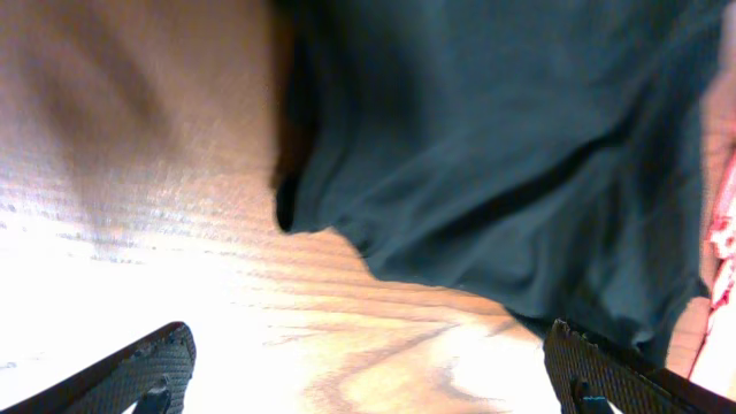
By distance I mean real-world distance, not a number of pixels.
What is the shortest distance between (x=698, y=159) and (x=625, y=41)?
241mm

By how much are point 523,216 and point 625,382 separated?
219 mm

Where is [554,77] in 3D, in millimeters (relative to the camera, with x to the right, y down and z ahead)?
(134, -95, 270)

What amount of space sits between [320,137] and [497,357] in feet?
0.791

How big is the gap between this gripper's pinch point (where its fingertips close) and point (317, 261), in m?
0.106

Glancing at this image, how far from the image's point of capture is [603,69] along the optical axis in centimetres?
30.4

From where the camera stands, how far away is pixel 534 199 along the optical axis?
0.919 feet

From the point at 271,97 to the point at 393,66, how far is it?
0.197ft

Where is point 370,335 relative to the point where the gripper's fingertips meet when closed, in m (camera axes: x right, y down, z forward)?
(0.001, 0.044, 0.132)

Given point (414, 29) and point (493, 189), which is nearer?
point (414, 29)

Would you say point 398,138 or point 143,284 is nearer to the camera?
point 143,284

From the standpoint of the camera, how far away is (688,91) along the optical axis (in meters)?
0.387

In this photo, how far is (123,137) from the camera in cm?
14.1

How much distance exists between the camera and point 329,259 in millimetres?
201

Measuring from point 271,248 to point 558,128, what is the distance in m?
0.235

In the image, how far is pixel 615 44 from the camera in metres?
0.305

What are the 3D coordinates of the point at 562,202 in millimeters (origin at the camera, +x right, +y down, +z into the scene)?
(158, -4, 307)

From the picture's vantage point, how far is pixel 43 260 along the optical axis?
0.445 feet

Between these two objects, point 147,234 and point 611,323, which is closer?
point 147,234

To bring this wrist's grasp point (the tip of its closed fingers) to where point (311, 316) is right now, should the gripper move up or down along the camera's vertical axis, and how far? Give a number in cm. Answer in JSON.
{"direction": "down", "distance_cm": 2.5}

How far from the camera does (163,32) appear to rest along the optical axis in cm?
14.2

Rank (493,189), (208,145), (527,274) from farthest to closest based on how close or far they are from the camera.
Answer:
1. (527,274)
2. (493,189)
3. (208,145)

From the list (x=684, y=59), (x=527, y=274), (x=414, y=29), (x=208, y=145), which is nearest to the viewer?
(x=208, y=145)

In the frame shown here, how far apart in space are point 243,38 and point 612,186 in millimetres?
350

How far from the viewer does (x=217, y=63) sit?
154mm

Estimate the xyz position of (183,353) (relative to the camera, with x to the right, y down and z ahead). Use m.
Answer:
(-0.046, 0.036, 0.091)

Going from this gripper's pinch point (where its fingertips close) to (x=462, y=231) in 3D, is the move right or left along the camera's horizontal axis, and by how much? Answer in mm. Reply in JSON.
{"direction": "right", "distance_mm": 61}
